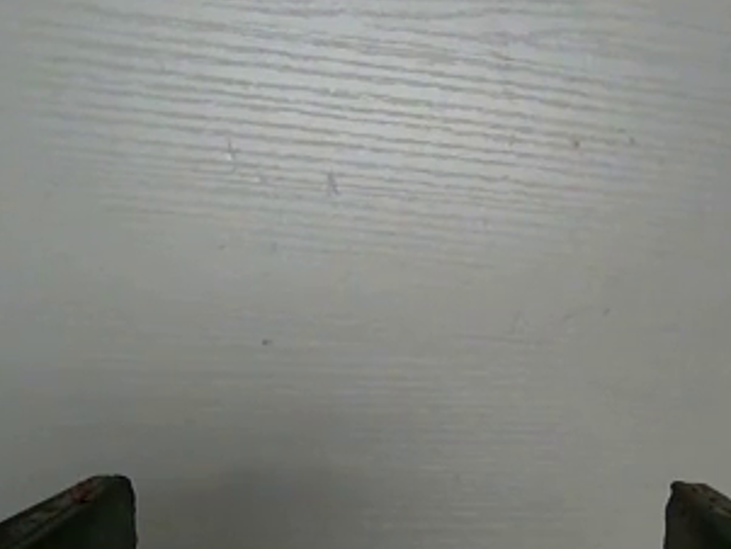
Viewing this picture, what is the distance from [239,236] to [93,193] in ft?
0.145

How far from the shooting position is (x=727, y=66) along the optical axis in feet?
1.024

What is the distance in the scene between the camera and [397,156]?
0.302m

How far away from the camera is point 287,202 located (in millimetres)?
299

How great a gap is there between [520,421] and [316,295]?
78 mm

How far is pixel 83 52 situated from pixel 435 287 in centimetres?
12.5

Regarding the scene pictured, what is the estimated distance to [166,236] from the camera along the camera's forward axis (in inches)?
11.62

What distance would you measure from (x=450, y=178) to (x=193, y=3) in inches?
3.60

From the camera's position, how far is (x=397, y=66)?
30.1cm

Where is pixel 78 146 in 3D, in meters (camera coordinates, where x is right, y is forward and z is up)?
(-0.083, 0.292, 0.037)

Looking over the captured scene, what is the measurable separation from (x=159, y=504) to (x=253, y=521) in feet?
0.098

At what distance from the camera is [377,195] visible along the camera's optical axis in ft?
0.990

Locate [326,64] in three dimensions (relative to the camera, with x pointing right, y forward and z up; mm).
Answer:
(-11, 299, 62)

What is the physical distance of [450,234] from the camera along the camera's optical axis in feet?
0.999

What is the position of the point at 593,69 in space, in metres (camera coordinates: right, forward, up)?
(0.073, 0.308, 0.064)

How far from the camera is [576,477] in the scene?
0.312 m

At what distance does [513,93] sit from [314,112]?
0.205 ft

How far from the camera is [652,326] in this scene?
31.3 cm
